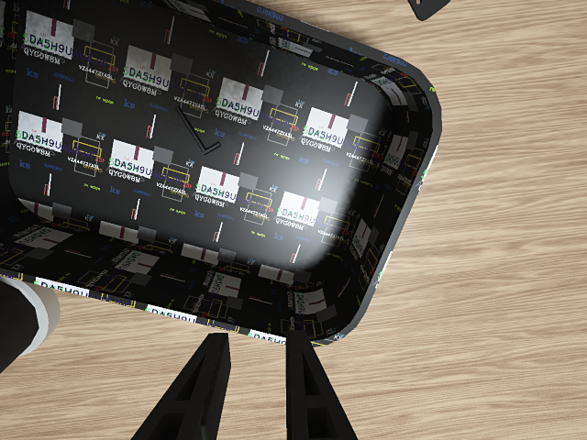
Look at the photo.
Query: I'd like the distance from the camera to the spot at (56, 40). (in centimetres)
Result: 24.3 centimeters
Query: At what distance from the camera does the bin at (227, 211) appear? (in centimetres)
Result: 28.8 centimeters
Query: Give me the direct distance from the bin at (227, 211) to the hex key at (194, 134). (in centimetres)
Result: 6.7 centimeters
